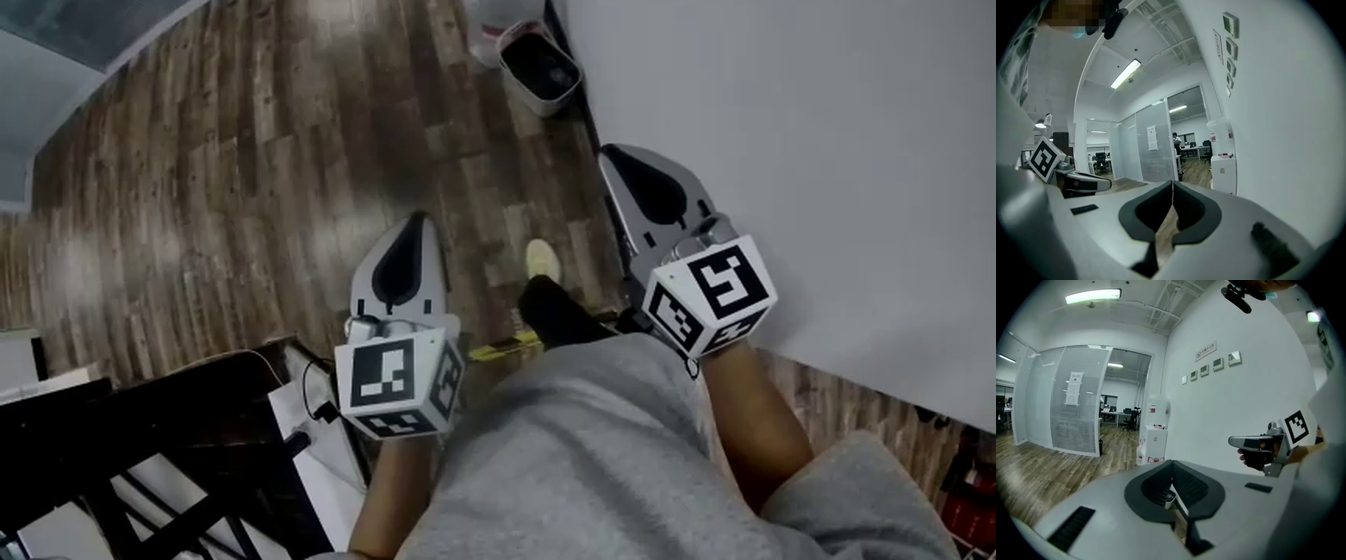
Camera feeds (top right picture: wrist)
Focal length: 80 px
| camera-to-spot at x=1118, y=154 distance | 3.20 m |
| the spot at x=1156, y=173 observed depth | 2.31 m |
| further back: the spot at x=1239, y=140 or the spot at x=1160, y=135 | The spot at x=1160, y=135 |
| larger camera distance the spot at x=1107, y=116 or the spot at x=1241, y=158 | The spot at x=1107, y=116 |
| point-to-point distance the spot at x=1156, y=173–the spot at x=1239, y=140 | 2.21 m |
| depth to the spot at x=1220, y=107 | 1.29 m |
